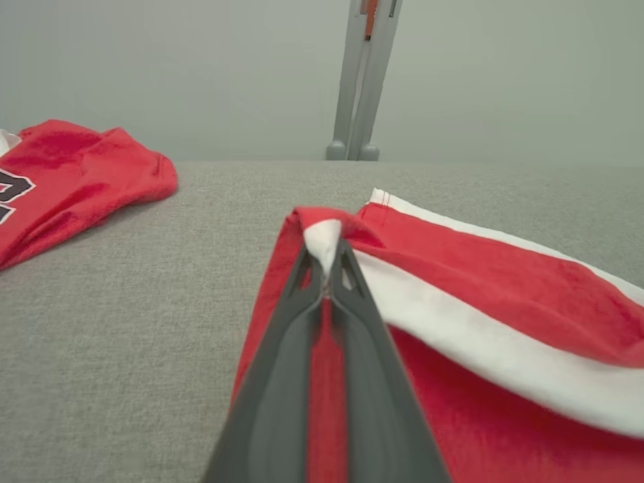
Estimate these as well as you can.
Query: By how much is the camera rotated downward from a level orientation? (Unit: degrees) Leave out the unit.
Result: 44
